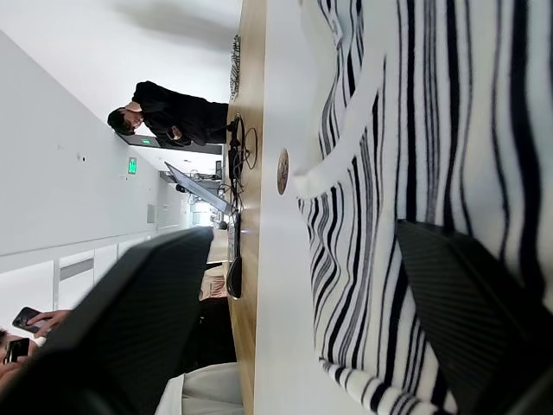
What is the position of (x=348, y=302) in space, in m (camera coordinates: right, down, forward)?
(0.035, 0.046, 0.150)

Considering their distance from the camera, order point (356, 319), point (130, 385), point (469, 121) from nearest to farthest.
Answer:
point (130, 385)
point (469, 121)
point (356, 319)

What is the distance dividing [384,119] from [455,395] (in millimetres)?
108

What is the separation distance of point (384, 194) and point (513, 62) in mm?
62

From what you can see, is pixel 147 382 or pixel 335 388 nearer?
pixel 147 382

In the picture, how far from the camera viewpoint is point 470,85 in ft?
0.280

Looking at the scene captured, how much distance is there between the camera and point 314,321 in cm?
19.7

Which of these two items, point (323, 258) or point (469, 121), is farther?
point (323, 258)

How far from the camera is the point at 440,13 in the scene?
0.095 meters

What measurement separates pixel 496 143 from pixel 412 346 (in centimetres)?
8.1

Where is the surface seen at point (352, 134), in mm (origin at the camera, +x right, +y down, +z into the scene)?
(36, -49, 146)

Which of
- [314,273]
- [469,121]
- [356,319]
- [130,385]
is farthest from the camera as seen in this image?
[314,273]

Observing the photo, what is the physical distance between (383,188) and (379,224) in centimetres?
1.7

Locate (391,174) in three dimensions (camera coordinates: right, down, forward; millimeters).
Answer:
(47, -21, 118)

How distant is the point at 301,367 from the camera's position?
231mm

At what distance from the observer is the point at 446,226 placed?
0.300ft

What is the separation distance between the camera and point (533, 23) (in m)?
0.068

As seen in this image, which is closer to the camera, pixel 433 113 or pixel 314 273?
pixel 433 113

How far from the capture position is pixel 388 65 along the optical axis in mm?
121

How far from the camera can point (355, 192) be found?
0.474ft

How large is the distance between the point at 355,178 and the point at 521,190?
0.079 meters

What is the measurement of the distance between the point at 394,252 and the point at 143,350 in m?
0.100

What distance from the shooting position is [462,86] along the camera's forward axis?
88 mm
